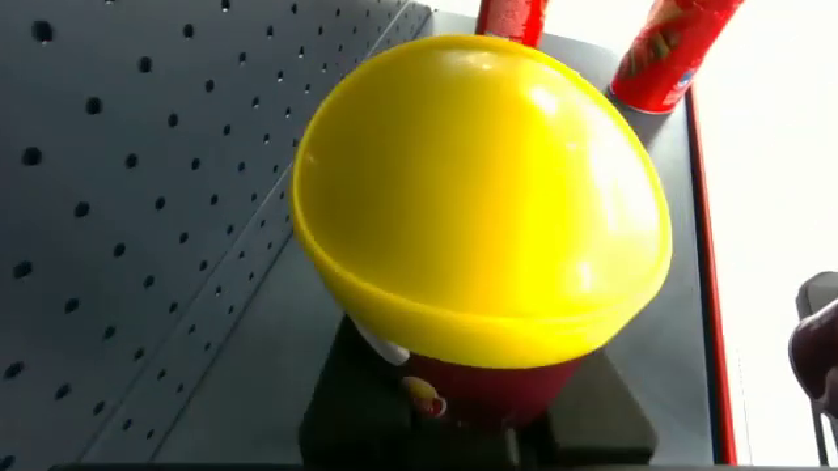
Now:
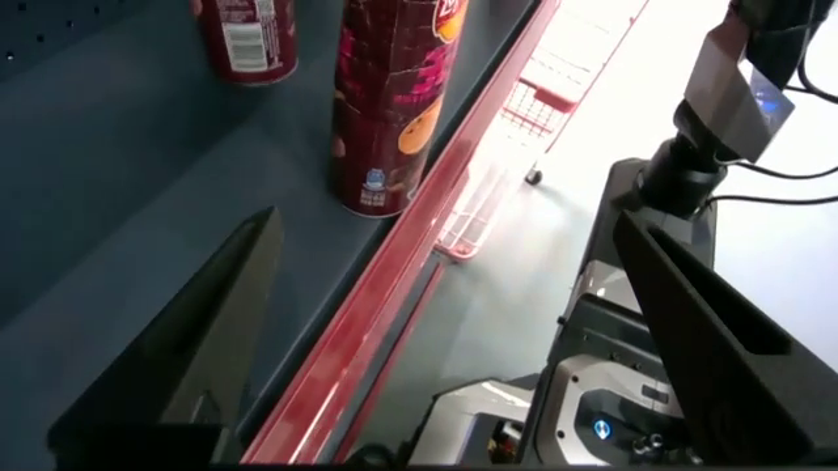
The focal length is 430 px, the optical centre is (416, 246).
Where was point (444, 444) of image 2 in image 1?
out of view
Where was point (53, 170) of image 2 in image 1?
out of view
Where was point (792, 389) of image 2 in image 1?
on the gripper
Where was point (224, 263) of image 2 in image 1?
on the gripper
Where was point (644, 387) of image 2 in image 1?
out of view
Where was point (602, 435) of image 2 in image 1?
out of view
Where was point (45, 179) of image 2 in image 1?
out of view
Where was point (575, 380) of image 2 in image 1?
out of view
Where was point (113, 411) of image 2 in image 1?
on the gripper
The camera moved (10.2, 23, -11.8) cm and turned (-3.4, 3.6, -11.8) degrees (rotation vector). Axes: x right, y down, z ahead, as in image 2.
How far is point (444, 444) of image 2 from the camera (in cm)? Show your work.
Match in image 1: out of view, so can't triangulate
Estimated depth: about 94.4 cm
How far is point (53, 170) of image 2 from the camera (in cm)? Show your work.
Match in image 1: out of view, so can't triangulate
Estimated depth: about 28.0 cm
